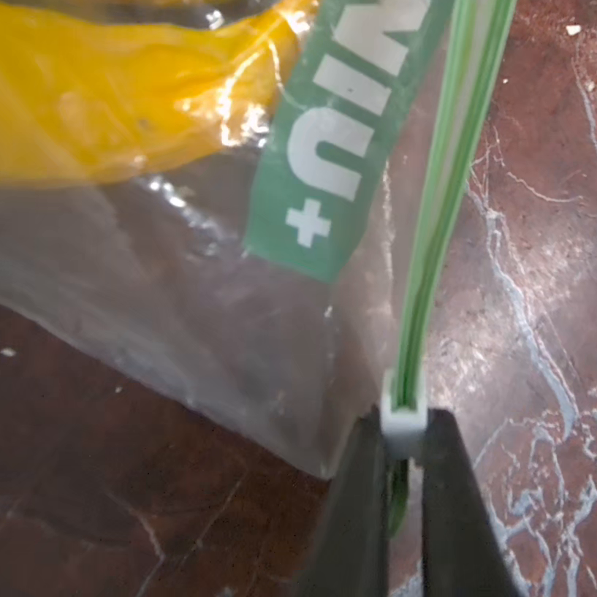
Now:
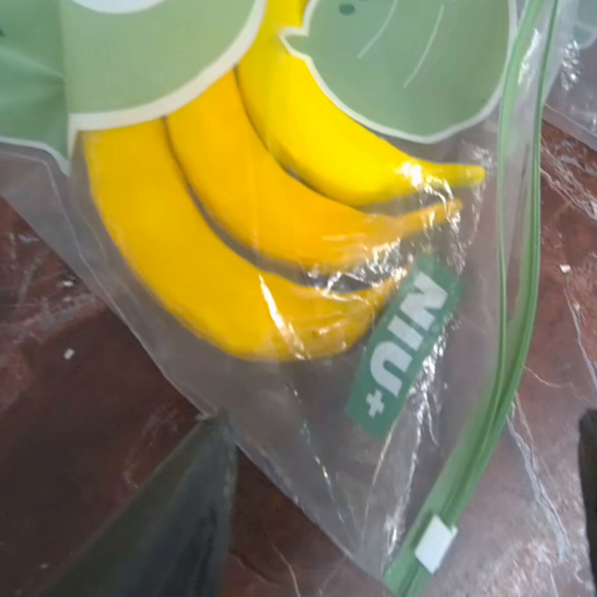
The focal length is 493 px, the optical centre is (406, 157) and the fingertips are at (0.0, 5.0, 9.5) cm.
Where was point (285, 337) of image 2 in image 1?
[88, 133]
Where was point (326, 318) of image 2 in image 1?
[181, 81]
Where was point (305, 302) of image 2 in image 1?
[127, 56]
